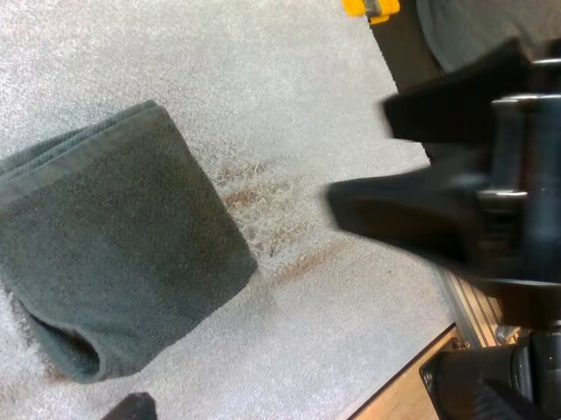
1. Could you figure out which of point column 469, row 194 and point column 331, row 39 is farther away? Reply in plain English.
Between point column 469, row 194 and point column 331, row 39, the greater distance from the camera belongs to point column 331, row 39.
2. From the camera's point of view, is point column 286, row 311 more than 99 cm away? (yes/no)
No.
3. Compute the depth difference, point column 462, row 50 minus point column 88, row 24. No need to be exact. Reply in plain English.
Along the optical axis, point column 462, row 50 lies beyond point column 88, row 24 by 53 cm.
